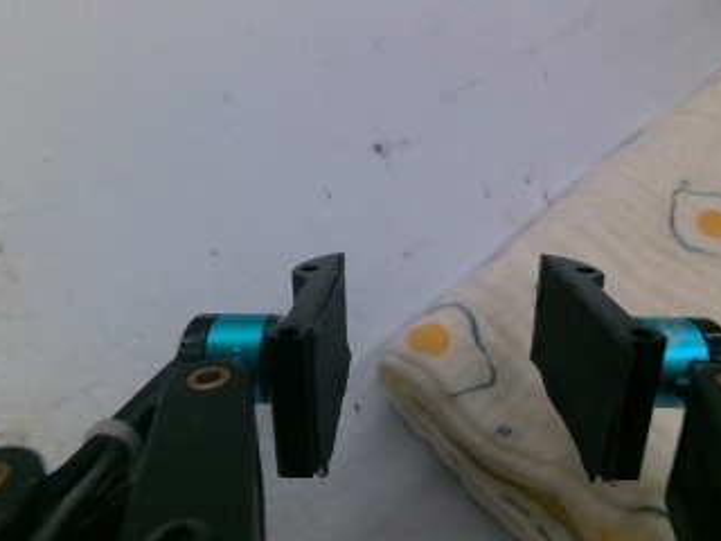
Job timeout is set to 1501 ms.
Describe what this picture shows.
Two black gripper jaws with teal fittings are held above a pale, marked surface, with a folded cream patterned fabric on the right.
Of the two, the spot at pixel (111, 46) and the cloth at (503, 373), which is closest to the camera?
The cloth at (503, 373)
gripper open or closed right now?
The gripper is open.
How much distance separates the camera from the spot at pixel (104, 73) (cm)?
About 17.9 cm
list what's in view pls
gripper jaws, folded patterned fabric, pale surface, cables
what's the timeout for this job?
The job timeout is 1501 ms.
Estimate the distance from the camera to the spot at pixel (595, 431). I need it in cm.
About 7.2 cm
